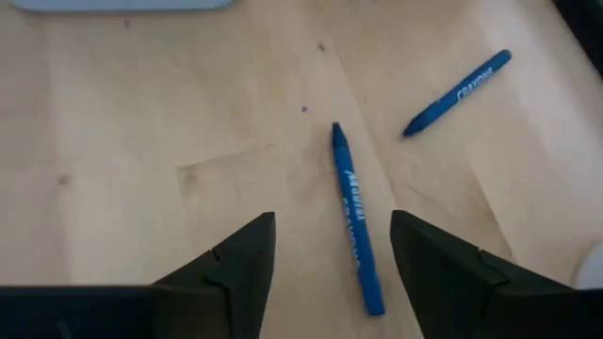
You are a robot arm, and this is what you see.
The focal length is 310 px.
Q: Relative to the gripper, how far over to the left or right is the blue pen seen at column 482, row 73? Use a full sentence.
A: Taken left-right from the claw, the blue pen seen at column 482, row 73 is located 9.4 cm to the right.
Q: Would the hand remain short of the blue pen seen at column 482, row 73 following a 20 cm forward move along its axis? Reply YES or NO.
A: NO
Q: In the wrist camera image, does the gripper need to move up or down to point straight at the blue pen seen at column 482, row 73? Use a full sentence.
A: In the camera picture, the jaws need to travel toward the blue pen seen at column 482, row 73 by going up.
